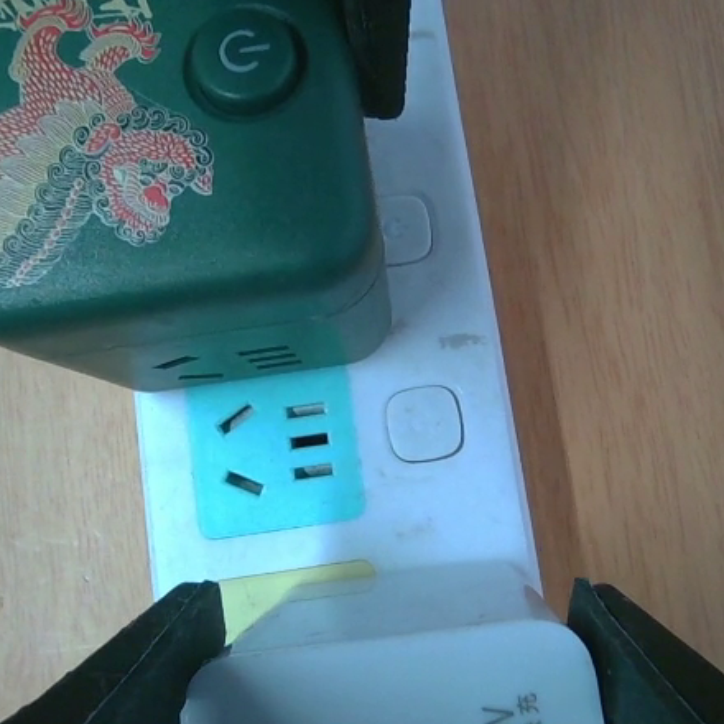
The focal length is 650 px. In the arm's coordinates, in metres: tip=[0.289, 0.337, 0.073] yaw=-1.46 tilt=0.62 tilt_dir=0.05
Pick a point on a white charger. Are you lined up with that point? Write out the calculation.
White charger: at (395, 716)
Going straight down, the gripper lands at: (394, 617)
Error right in the picture: about -0.001 m
Error up in the picture: about -0.009 m
Picture right, in the arm's axes = (cos(yaw), sin(yaw)) = (cos(-1.46), sin(-1.46)) = (0.111, -0.994)
Picture up, in the arm's axes = (-sin(yaw), cos(yaw)) = (0.994, 0.111)
Move = error right * picture right + error up * picture up = -0.001 * (0.111, -0.994) + (-0.009) * (0.994, 0.111) = (-0.009, 0.000) m
Goal = tip + move = (0.289, 0.337) + (-0.009, 0.000) = (0.280, 0.337) m
Distance to move = sqrt((-0.009)^2 + 0.000^2) = 0.009 m
Lined up (within 0.02 m)? 0.009 < 0.02, so yes
